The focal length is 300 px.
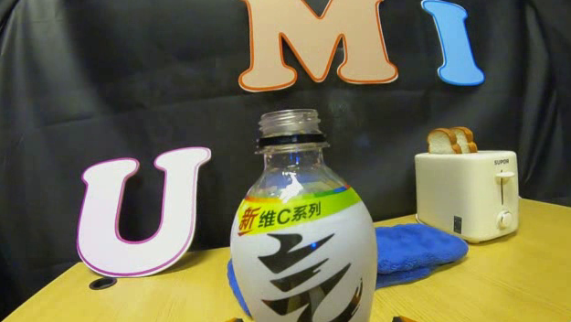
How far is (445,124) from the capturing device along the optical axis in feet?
2.225

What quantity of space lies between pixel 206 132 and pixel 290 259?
0.542m

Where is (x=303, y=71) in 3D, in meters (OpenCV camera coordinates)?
(0.037, -0.228, 0.629)

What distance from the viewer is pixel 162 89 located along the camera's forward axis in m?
0.585

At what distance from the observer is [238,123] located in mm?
606

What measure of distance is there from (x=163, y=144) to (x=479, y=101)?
835mm

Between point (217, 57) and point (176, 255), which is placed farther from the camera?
point (217, 57)

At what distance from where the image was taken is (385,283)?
1.002 ft

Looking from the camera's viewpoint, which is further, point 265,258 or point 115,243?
point 115,243

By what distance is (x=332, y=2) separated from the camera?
63.9 centimetres

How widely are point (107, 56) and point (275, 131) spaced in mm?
657

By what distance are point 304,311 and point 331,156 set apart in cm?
55.5

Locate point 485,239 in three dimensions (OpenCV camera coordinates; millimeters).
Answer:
(320, 134, 373)

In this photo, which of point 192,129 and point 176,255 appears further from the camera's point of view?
point 192,129

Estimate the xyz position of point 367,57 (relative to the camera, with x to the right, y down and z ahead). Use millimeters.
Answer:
(191, -292, 652)

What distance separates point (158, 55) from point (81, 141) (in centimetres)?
27.0

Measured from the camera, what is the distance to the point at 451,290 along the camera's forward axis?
10.29 inches

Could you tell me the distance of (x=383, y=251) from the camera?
13.70 inches

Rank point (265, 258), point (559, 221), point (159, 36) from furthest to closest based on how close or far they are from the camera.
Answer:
point (159, 36) > point (559, 221) > point (265, 258)

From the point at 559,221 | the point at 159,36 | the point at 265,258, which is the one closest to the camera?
the point at 265,258

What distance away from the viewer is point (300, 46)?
2.041 ft

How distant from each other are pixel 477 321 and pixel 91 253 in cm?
59.9

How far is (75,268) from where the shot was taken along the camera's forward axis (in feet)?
1.519
